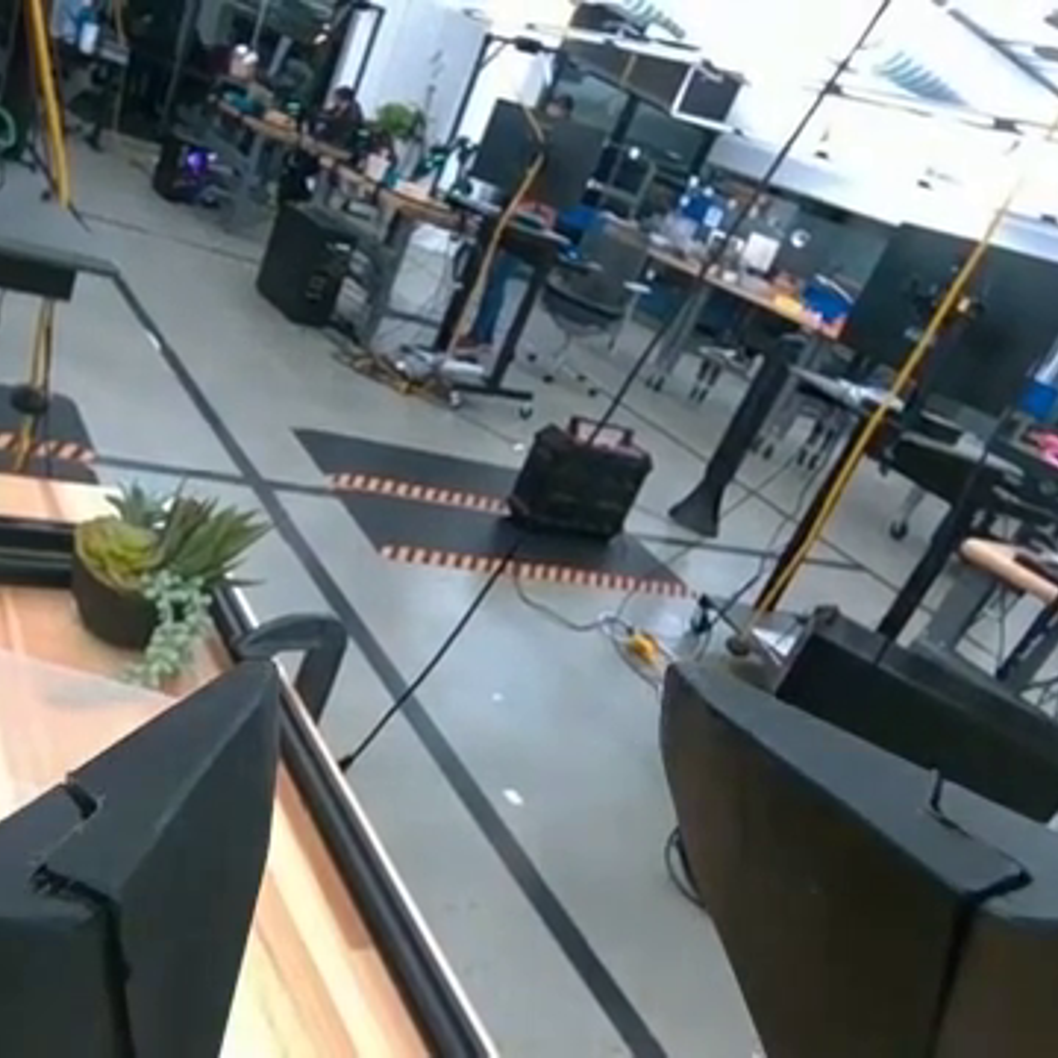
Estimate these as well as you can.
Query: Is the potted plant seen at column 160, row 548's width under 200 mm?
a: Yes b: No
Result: a
